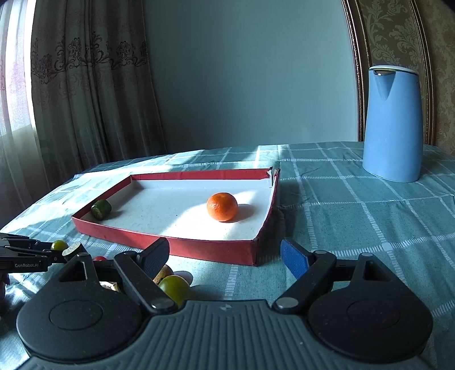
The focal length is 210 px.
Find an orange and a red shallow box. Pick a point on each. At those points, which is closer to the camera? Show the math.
Orange: pixel (221, 204), depth: about 28.4 cm
Red shallow box: pixel (152, 206), depth: about 36.6 cm
Compare the depths: 28.4 < 36.6
Closer: orange
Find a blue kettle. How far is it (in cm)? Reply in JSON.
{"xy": [394, 131], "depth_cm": 30.1}
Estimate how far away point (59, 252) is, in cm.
22.2
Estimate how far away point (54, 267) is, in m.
0.224
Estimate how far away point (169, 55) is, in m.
1.137
